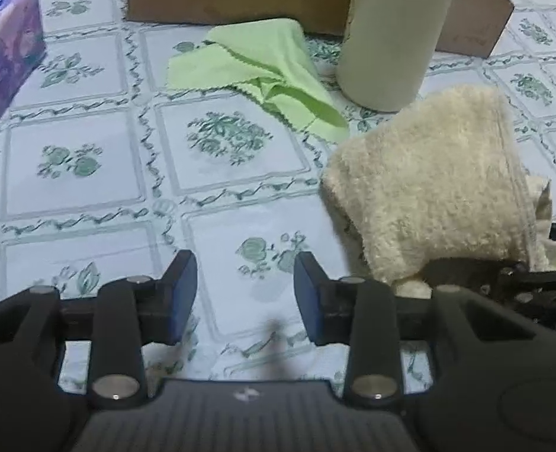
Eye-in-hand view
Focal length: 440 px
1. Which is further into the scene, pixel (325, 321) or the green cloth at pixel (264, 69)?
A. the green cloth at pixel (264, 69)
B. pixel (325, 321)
A.
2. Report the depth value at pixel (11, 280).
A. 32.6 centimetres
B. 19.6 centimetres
B.
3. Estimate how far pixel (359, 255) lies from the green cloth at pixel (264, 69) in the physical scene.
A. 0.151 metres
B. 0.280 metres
A.
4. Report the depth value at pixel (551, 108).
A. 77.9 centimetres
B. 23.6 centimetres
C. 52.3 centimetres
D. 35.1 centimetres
D.
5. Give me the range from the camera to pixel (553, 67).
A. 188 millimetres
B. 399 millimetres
B.
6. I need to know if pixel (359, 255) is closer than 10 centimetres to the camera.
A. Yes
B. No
B.
